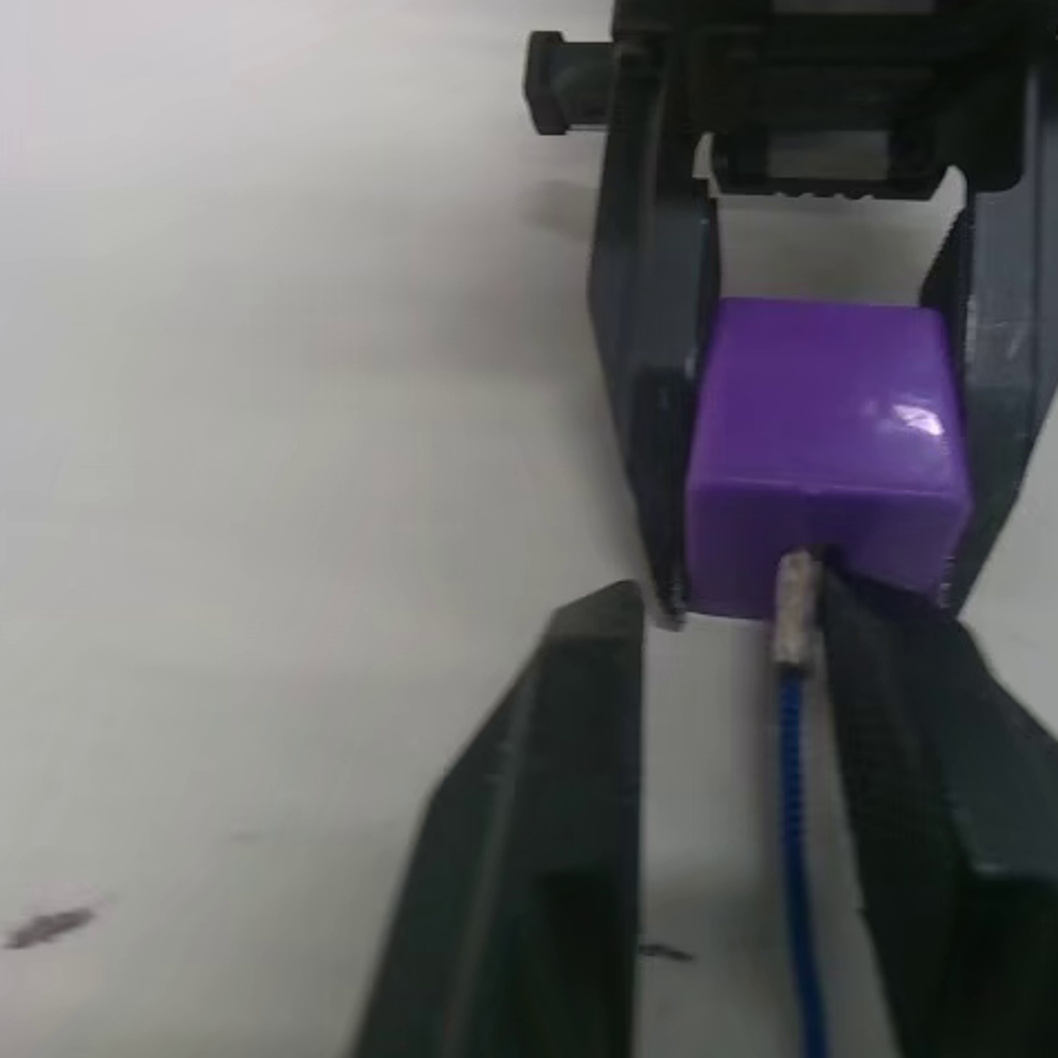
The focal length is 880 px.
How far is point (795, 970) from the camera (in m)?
0.085
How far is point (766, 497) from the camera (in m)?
0.094
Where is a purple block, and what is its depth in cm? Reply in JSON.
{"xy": [826, 424], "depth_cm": 9.4}
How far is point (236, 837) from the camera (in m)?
0.096
